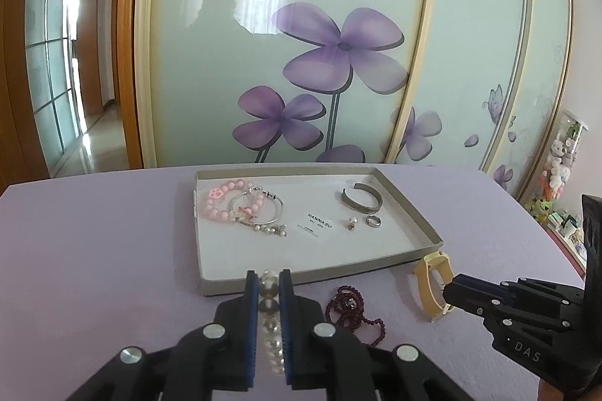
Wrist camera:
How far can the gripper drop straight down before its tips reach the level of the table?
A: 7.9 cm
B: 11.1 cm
B
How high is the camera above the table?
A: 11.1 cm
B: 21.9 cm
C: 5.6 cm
B
